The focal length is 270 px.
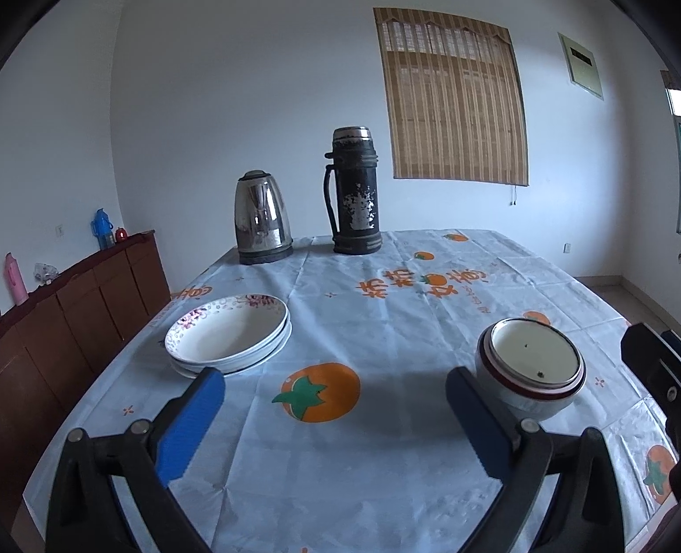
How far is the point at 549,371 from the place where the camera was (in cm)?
21.7

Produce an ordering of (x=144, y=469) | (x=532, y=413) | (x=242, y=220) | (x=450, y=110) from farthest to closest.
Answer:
(x=450, y=110), (x=242, y=220), (x=532, y=413), (x=144, y=469)

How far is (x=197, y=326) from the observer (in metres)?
0.363

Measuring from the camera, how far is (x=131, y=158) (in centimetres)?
178.9

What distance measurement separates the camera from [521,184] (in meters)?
1.774

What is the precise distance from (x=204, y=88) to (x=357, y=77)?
1.207 m

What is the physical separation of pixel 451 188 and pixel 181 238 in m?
2.292

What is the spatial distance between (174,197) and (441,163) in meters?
2.198

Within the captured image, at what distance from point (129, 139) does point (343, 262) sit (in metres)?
2.613

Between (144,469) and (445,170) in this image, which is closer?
(144,469)

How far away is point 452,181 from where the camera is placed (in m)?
1.844

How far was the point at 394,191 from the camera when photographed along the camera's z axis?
1.901 meters

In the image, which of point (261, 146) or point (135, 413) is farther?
point (261, 146)

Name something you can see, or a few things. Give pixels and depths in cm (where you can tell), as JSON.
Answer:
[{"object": "tall black thermos", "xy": [355, 195], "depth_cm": 64.5}, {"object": "brown sideboard", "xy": [78, 309]}, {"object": "steel kettle", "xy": [263, 221], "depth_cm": 68.3}, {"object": "pale cloth", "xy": [386, 475], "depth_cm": 17.6}, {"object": "red band", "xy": [541, 393]}]

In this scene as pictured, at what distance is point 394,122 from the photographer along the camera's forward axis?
171.4cm

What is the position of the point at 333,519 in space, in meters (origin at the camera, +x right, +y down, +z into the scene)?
(-0.004, 0.183, 0.141)

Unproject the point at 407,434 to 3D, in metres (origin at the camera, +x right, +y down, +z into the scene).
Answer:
(0.064, 0.146, 0.214)

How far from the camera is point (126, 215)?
201.2 centimetres
